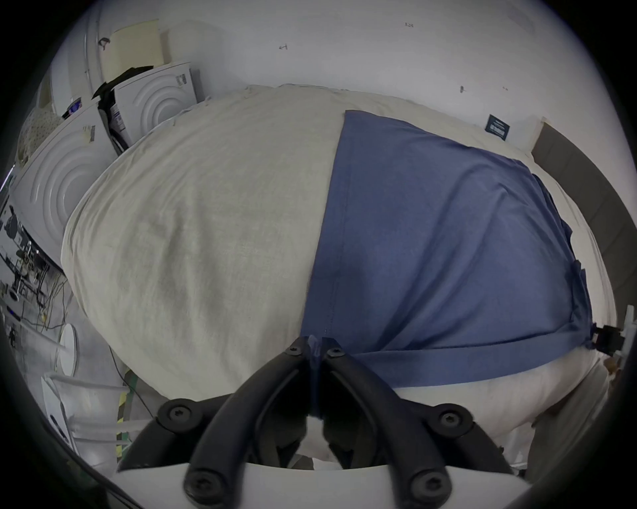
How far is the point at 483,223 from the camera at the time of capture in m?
0.195

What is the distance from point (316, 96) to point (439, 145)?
43.0 cm

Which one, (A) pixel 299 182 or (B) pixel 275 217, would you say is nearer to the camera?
(B) pixel 275 217

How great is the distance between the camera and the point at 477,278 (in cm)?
15.8

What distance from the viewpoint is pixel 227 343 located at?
0.359 ft

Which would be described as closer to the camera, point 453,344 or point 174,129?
point 453,344

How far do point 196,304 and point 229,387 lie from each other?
0.217ft

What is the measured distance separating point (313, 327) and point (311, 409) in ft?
0.189

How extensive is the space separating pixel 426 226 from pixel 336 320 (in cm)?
14.4

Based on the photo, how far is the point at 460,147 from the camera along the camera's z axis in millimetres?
288

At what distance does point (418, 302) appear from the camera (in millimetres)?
148

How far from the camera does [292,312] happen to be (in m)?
0.124

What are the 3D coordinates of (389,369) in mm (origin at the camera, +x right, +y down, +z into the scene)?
(54, 88, 121)

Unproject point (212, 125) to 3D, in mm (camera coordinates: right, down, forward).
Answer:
(-252, -308, 332)

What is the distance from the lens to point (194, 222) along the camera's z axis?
0.541ft

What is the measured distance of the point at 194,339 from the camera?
4.26 inches

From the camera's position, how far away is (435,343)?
132 mm

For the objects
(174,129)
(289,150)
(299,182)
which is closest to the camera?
(299,182)

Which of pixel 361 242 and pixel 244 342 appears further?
pixel 361 242

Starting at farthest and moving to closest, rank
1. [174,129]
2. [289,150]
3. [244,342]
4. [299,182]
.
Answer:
[174,129], [289,150], [299,182], [244,342]

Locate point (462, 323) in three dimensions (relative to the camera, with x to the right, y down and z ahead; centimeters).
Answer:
(13.6, 6.4, 13.7)

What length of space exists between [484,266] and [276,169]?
10.81 inches

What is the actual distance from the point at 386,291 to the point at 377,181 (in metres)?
0.123
